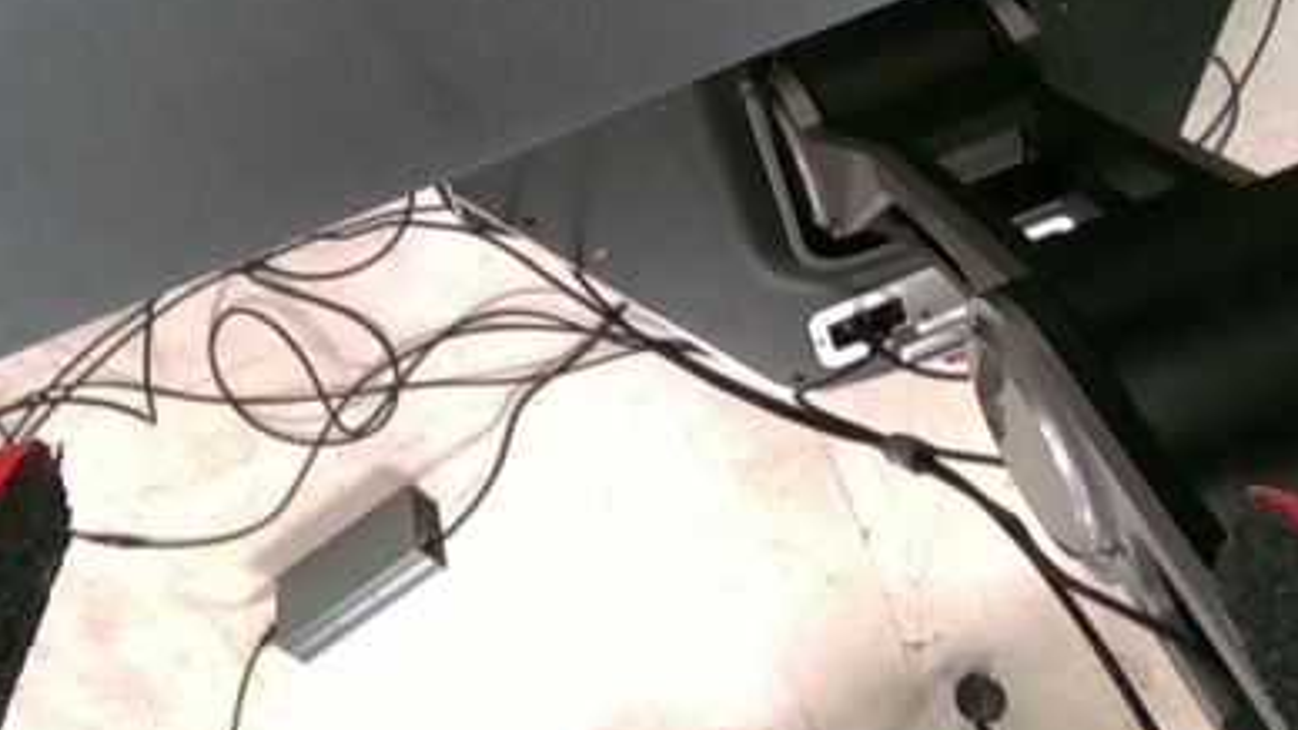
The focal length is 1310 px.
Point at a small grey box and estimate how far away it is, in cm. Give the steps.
Location: (352, 574)
Edges: (333, 539), (383, 611)
Apparent span = sqrt((383 - 333)^2 + (611 - 539)^2) = 88 px
Physical span ≈ 9.8 cm
Depth = focal length * physical span / apparent span = 1310 * 9.8 / 88 = 145.9 cm
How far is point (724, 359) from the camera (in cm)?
109.9
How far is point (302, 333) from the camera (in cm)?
133.2
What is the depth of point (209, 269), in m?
0.218
